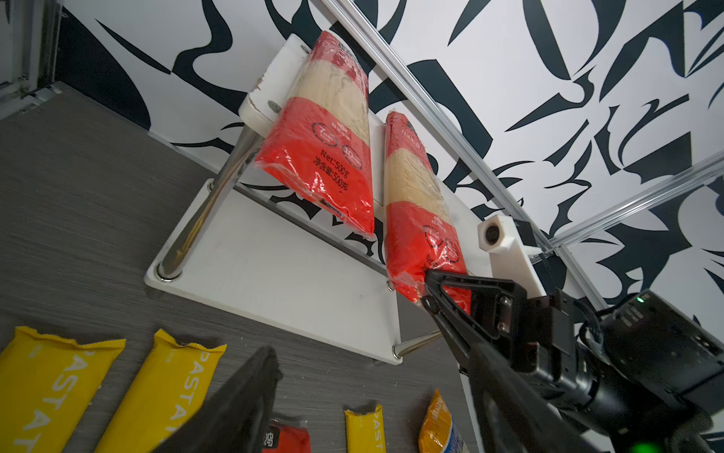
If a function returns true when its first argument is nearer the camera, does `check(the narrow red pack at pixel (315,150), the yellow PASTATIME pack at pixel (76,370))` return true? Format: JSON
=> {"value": "yes"}
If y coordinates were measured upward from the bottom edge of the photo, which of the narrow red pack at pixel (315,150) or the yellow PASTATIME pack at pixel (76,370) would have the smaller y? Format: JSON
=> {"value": "the yellow PASTATIME pack"}
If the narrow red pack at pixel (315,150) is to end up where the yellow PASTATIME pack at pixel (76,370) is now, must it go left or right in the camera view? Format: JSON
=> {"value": "left"}
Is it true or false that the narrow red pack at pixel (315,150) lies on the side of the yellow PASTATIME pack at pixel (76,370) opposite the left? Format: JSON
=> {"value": "true"}
